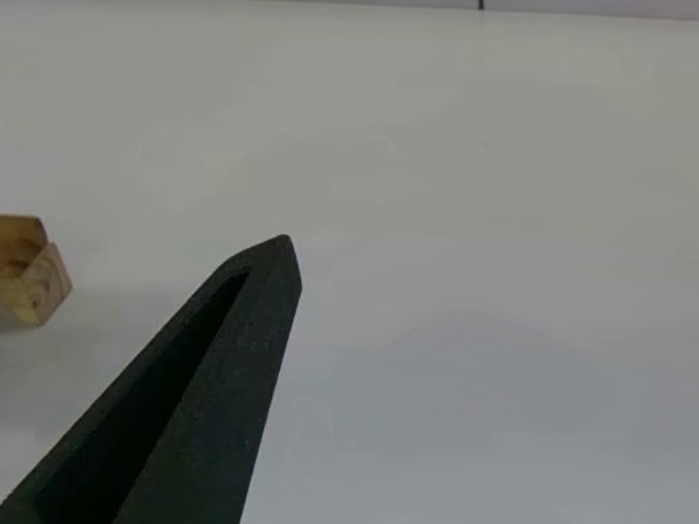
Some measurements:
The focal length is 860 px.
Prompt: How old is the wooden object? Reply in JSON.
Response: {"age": null, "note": "can't tell from the photo"}

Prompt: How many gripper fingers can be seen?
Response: One gripper finger can be seen.

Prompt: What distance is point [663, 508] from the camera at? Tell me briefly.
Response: Close to 29.5 centimetres.

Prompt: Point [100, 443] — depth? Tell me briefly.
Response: Close to 9.0 centimetres.

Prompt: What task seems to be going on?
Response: A gripper seems to be moving over a white surface, perhaps to handle an object there, but the exact task isn't clear.

